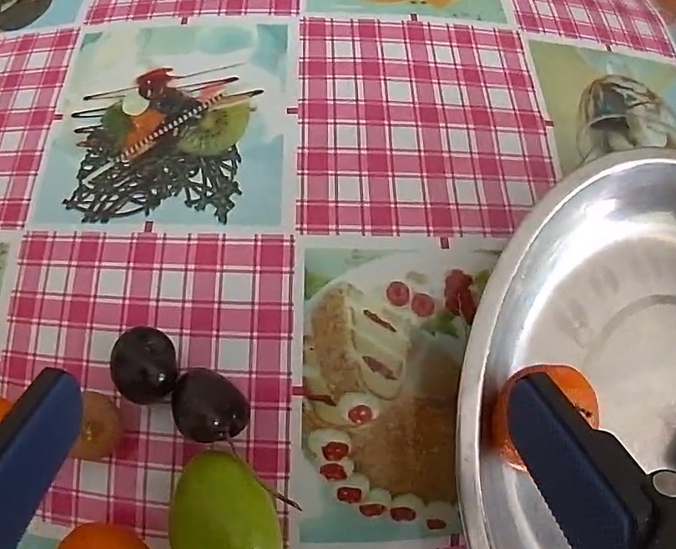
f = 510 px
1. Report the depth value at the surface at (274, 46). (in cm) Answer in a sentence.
In camera coordinates, the surface at (274, 46) has a depth of 24.0 centimetres.
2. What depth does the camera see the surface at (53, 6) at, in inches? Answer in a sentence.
Relative to the camera, the surface at (53, 6) sits at a depth of 9.6 inches.
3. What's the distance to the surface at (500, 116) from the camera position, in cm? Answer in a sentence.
Measured from the camera, the surface at (500, 116) is 23.7 centimetres away.
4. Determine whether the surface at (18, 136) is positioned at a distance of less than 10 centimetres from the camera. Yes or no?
no
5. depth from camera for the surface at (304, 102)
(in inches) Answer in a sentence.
The z-distance from the camera to the surface at (304, 102) is 9.1 inches.
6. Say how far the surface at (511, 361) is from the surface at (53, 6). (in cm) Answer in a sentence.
Measured point to point, the surface at (511, 361) and the surface at (53, 6) are 31.1 centimetres apart.
